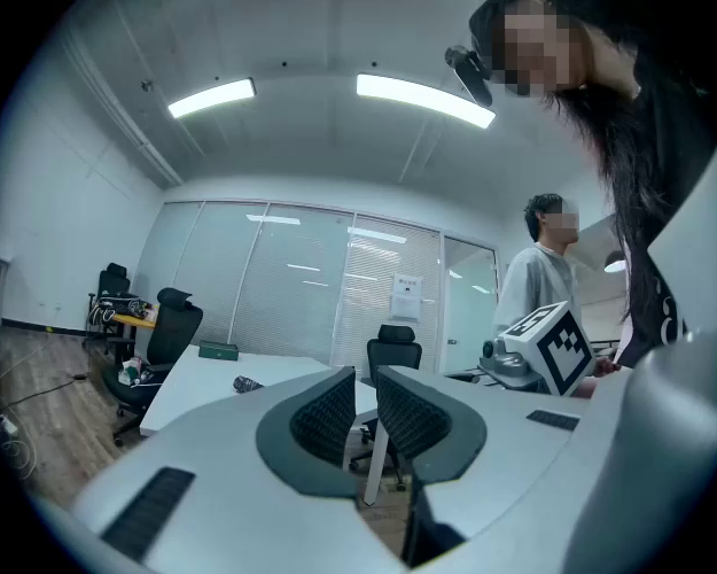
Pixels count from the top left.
what's the real distance the point seen at (247, 385) to pixel (468, 164)
Answer in m.

3.56

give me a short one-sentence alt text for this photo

a fisheye view past dark gripper jaws shows two people in an office, near a cube with black and white patterns.

Work out how far pixel (381, 330) is from the camera's viewpoint. Answer in m.

1.55

Estimate the camera's range to pixel (351, 295). Answer in m.

1.73

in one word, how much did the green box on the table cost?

unknown

is the point seen at (247, 385) further away than 0.3 meters from cam

yes

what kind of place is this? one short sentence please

it's an office room with white tables and glass partition walls.

